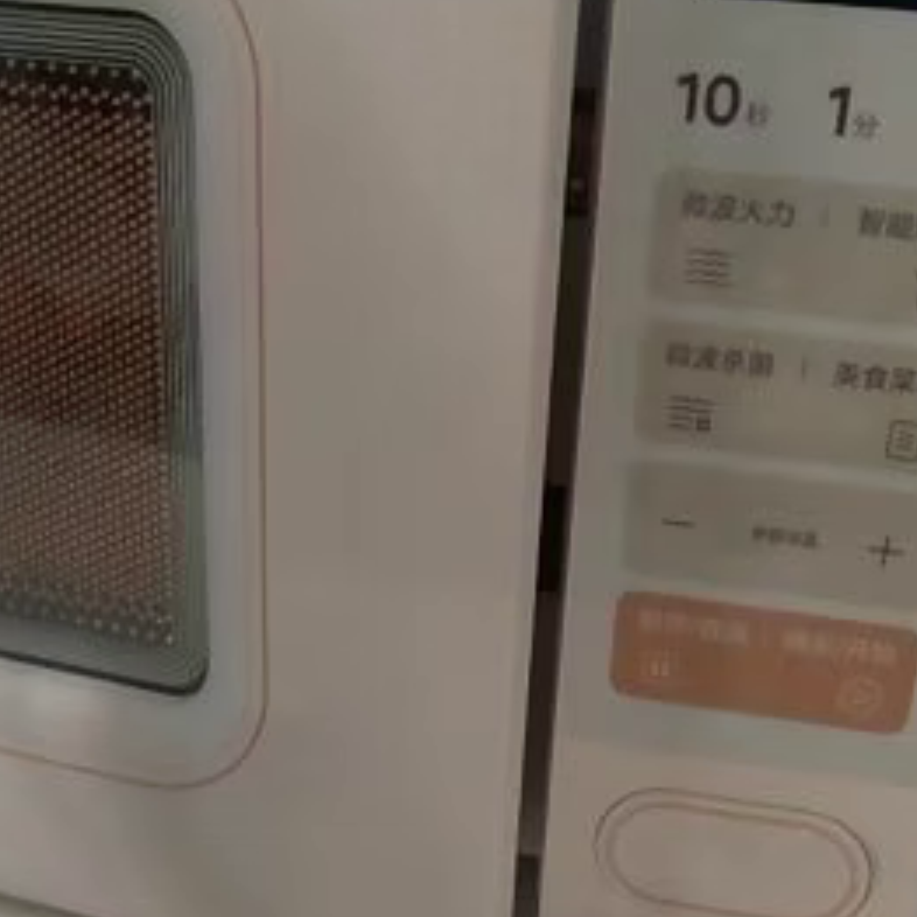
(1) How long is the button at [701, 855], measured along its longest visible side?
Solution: Probably 57 millimetres.
